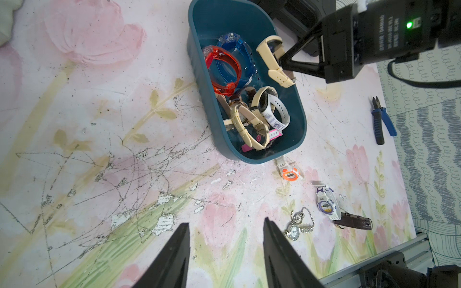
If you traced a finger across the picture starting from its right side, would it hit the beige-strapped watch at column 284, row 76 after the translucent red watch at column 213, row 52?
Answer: no
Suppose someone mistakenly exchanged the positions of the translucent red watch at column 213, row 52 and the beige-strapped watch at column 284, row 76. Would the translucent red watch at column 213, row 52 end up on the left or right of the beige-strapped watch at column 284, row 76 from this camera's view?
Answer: right
